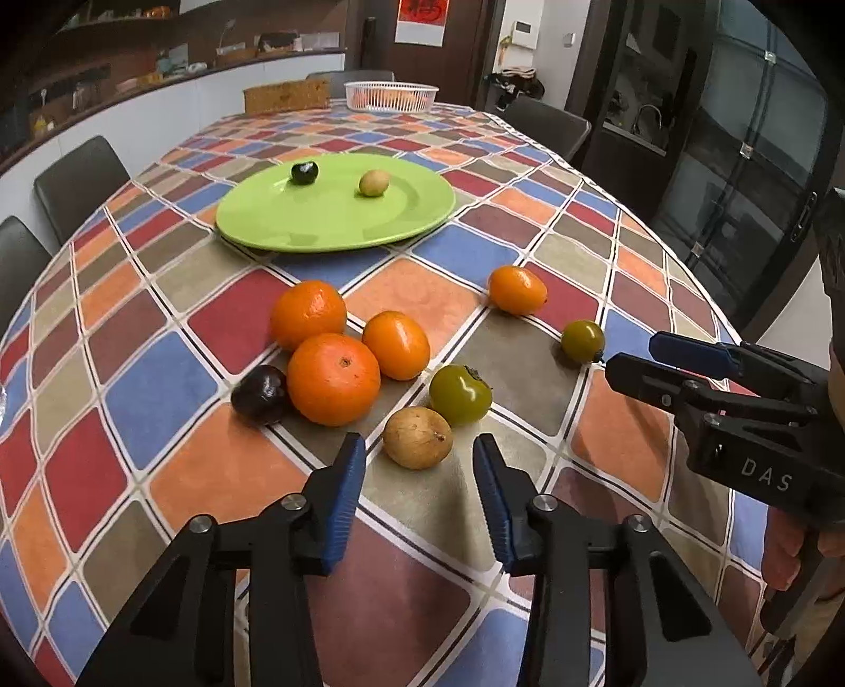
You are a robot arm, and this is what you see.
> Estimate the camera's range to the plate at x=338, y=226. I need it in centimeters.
Maybe 24.1 cm.
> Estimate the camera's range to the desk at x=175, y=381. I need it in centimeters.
Maybe 14.4 cm.
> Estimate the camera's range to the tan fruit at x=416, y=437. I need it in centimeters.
Maybe 12.1 cm.
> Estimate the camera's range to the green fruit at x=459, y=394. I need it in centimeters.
Maybe 13.7 cm.
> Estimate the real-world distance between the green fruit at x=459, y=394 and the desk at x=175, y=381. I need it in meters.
Straight line: 0.153 m.
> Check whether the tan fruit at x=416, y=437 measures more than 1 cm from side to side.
Yes
